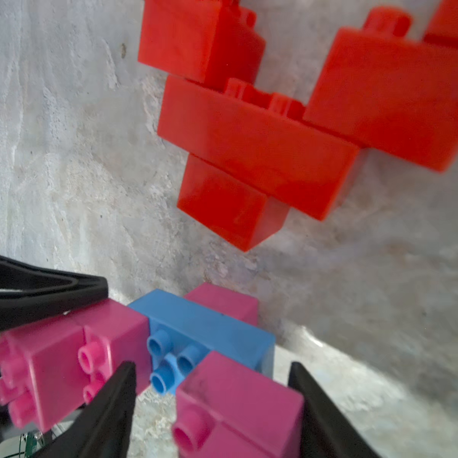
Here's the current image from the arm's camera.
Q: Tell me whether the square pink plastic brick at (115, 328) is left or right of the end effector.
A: Left
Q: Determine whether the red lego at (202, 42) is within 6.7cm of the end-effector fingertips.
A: No
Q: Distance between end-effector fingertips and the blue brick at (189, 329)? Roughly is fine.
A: 2cm
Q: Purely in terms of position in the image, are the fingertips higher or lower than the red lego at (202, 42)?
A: Lower
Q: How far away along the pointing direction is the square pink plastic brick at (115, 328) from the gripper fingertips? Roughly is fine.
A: 1cm
